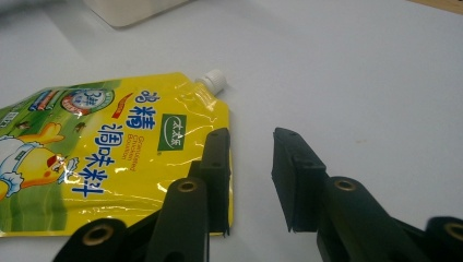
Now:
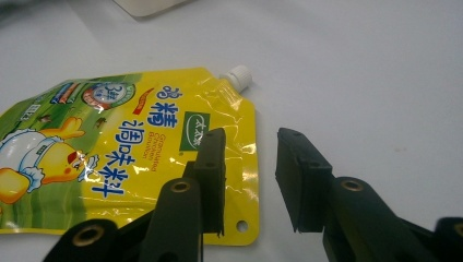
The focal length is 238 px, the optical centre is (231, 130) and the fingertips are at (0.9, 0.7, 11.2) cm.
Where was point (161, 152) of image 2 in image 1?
[139, 153]
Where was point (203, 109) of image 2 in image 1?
[180, 111]
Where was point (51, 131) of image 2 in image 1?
[30, 137]
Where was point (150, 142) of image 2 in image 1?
[129, 144]
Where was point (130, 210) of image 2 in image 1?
[110, 208]
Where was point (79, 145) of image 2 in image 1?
[58, 149]
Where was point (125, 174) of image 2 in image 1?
[104, 174]
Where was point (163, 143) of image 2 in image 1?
[141, 144]
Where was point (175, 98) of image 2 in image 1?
[152, 102]
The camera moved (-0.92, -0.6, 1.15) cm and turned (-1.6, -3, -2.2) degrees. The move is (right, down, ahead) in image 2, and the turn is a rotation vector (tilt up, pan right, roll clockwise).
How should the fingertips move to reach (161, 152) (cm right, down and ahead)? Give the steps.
Same point in image 1: (139, 153)
Lens distortion: small
With the camera's turn undone = (139, 153) rotated by (1.6, 3, 2.2) degrees = (153, 143)
Parallax in y = 143 - 152 = -9 px, too small to triangulate
Depth by eye: about 16.5 cm
Right of the camera = (x - centre x) * depth / focal length = (161 - 231) * 16.5 / 238 = -4.9 cm
Down from the camera = (y - centre y) * depth / focal length = (152 - 130) * 16.5 / 238 = 1.5 cm
Offset = (right, down, depth) - fingertips = (-4.9, 1.5, 16.5) - (0.9, 0.7, 11.2) = (-5.8, 0.8, 5.3) cm
Between the fingers? no
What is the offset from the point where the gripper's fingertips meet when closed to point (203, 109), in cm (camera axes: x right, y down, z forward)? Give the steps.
Same point in image 1: (180, 111)
Lens distortion: small
With the camera's turn undone = (180, 111) rotated by (1.6, 3, 2.2) degrees = (194, 103)
Parallax in x = 194 - 203 = -9 px, too small to triangulate
Depth by eye: about 18.5 cm
Right of the camera = (x - centre x) * depth / focal length = (203 - 231) * 18.5 / 238 = -2.2 cm
Down from the camera = (y - centre y) * depth / focal length = (109 - 130) * 18.5 / 238 = -1.6 cm
Offset = (right, down, depth) - fingertips = (-2.2, -1.6, 18.5) - (0.9, 0.7, 11.2) = (-3.1, -2.3, 7.3) cm
Between the fingers? no
